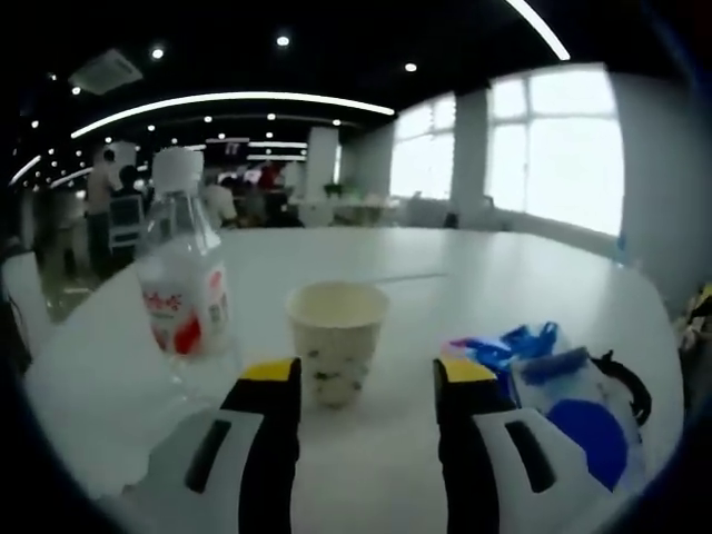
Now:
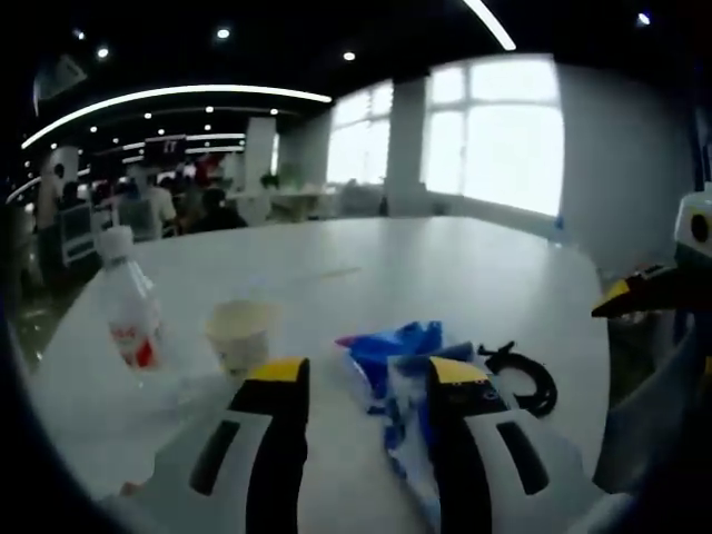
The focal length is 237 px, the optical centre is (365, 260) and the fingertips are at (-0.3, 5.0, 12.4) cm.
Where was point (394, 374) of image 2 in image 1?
[518, 381]
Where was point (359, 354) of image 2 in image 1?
[482, 357]
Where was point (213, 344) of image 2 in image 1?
[297, 334]
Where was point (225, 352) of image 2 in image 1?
[318, 346]
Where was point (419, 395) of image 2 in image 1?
[547, 403]
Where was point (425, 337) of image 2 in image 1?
[539, 343]
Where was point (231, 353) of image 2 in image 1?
[332, 347]
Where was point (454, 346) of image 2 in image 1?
[566, 352]
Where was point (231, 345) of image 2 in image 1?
[335, 337]
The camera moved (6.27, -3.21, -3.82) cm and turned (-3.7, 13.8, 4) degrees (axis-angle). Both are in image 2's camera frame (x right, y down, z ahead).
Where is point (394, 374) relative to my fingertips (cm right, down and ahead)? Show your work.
Same point in image 1: (518, 381)
Lens distortion: too large to triangulate
Estimated depth ≈ 21.5 cm
Right of the camera ≈ 2.9 cm
Down from the camera ≈ 11.3 cm
From the fingertips = (right, down, depth) - fingertips = (2.9, 11.3, 21.5) - (-0.3, 5.0, 12.4) = (3.2, 6.3, 9.1) cm
Between the fingers? no
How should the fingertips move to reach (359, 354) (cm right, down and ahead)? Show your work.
Same point in image 1: (482, 357)
Lens distortion: too large to triangulate
Estimated depth ≈ 23.1 cm
Right of the camera ≈ -0.7 cm
Down from the camera ≈ 9.7 cm
From the fingertips = (right, down, depth) - fingertips = (-0.7, 9.7, 23.1) - (-0.3, 5.0, 12.4) = (-0.4, 4.7, 10.7) cm
Between the fingers? no
